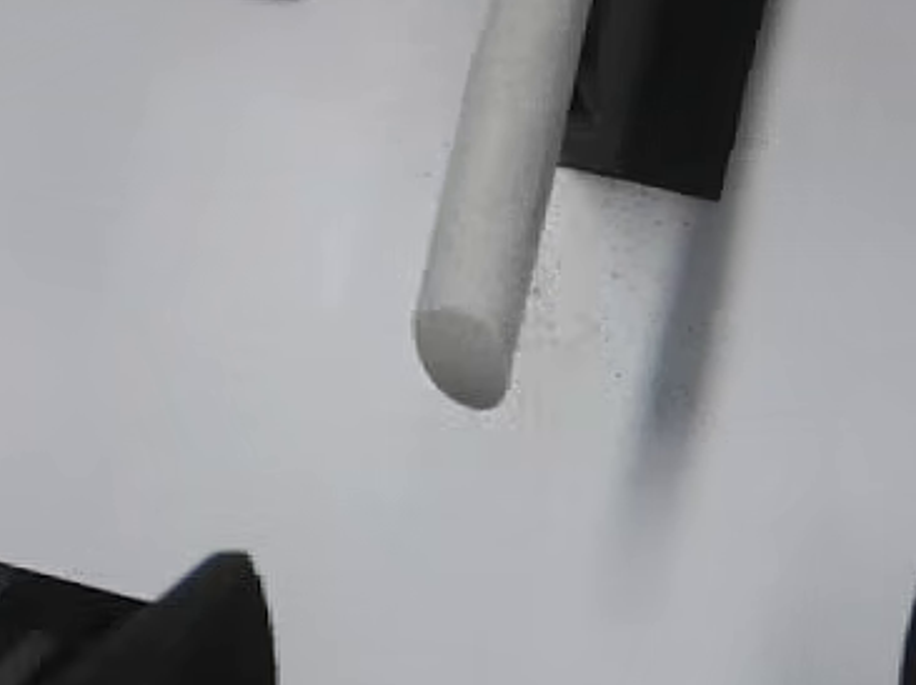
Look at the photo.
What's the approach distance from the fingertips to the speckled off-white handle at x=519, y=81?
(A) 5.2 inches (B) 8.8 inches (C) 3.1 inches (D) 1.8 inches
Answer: (A) 5.2 inches
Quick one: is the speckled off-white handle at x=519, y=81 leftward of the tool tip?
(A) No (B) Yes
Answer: (B) Yes
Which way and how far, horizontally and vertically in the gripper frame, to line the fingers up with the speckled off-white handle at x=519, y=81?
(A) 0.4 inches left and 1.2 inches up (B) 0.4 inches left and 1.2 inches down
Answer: (A) 0.4 inches left and 1.2 inches up
